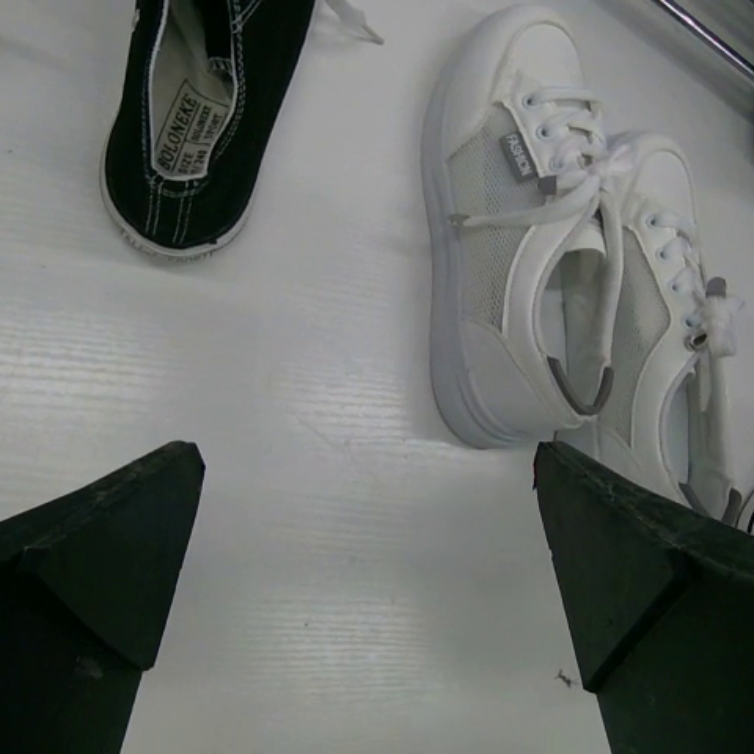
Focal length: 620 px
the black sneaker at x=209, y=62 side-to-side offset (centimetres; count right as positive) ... -7.3
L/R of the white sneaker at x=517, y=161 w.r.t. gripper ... right
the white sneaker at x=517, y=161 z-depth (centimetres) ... 29.2
